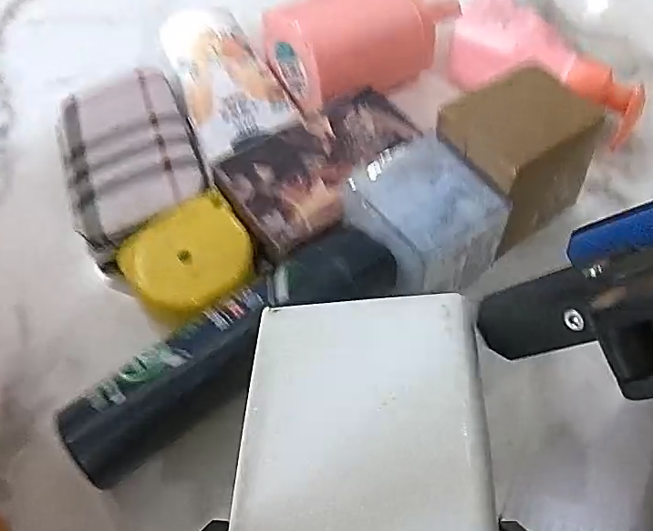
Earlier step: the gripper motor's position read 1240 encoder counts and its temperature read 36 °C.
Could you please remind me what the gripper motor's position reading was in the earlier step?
1240 encoder counts.

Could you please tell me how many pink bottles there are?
Two pink bottles.

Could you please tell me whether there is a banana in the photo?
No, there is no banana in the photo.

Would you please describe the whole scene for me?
A group of assorted items, including boxes, pink bottles, a plaid case, a yellow rounded object and a dark cylinder, is clustered on a pale, marbled surface. Part of a gripper, with a white casing and black and blue parts, is visible in the foreground.

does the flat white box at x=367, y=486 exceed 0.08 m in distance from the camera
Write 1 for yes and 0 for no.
1

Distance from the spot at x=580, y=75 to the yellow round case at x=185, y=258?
Looks like 0.207 m.

